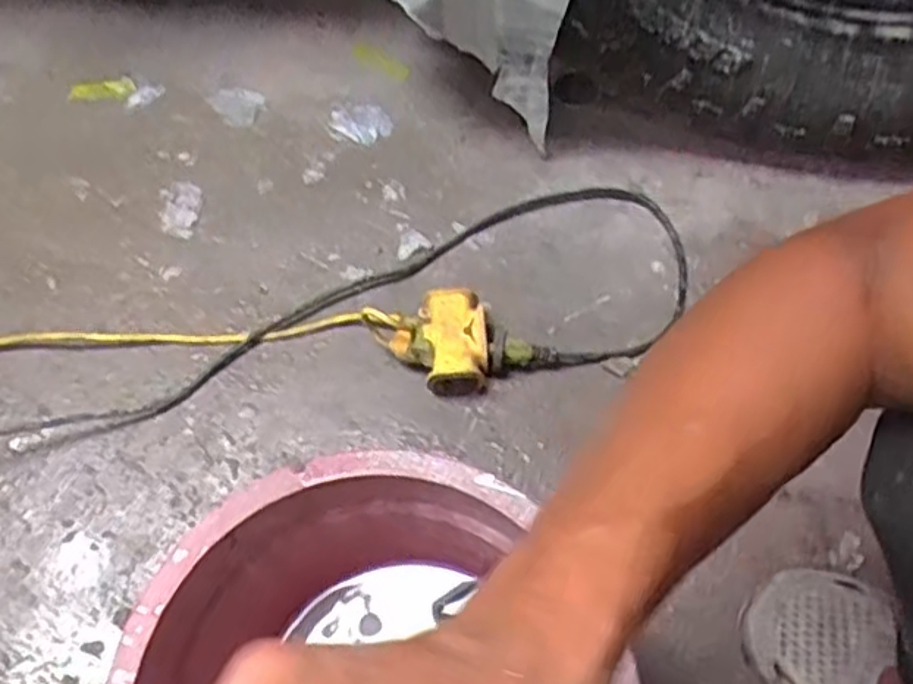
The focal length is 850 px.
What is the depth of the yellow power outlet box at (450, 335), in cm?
74.8
